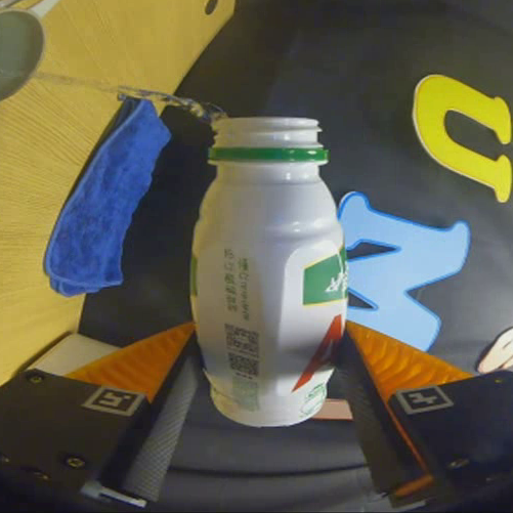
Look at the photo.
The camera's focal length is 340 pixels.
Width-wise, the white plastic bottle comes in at 5.2 centimetres.
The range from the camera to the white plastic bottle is 9.8 centimetres.
